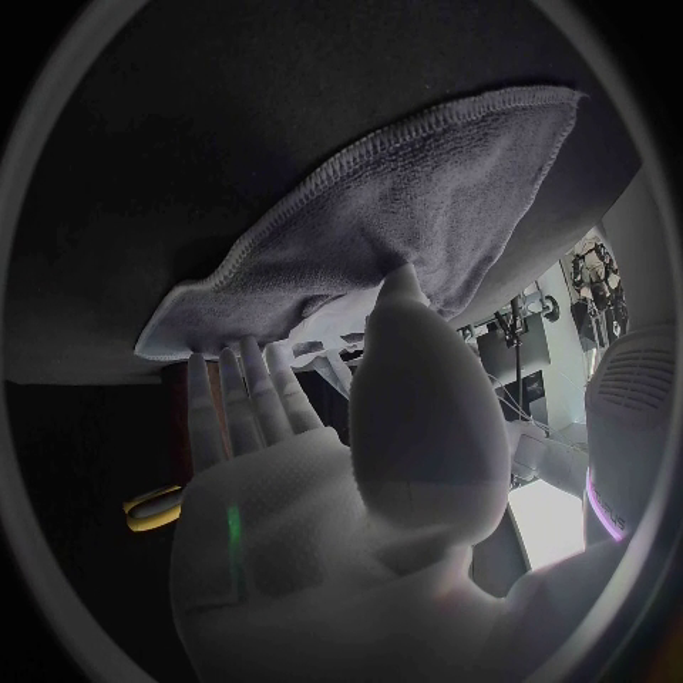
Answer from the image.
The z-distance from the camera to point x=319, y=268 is 4 inches.
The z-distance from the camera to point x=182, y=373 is 7 inches.
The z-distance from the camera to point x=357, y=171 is 2 inches.
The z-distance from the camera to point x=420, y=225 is 3 inches.
